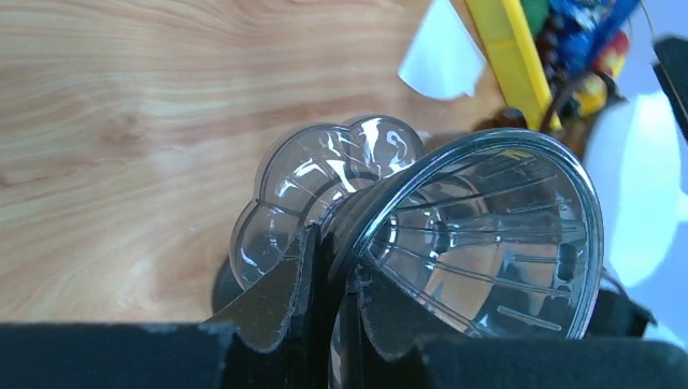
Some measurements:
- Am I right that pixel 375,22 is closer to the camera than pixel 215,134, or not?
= no
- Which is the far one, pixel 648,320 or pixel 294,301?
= pixel 648,320
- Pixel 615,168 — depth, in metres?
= 0.237
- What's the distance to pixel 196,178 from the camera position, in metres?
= 0.323
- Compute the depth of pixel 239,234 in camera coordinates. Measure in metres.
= 0.185
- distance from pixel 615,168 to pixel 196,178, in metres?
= 0.256
